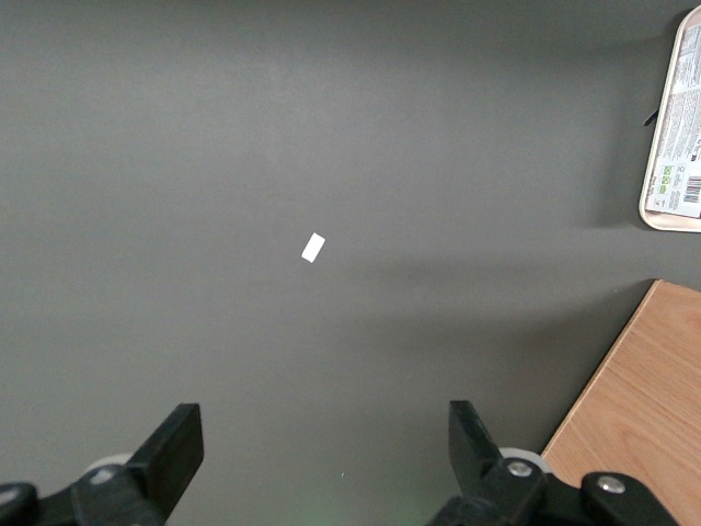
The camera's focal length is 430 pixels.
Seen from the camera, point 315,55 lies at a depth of 50.2 cm.
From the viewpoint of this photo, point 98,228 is 55.4 cm away.
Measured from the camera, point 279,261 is 56.9 cm away.
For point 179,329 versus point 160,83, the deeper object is point 179,329.
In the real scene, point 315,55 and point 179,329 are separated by 40.3 cm, point to point.
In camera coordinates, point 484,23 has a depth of 49.4 cm.
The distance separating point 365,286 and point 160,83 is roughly 35.8 cm.
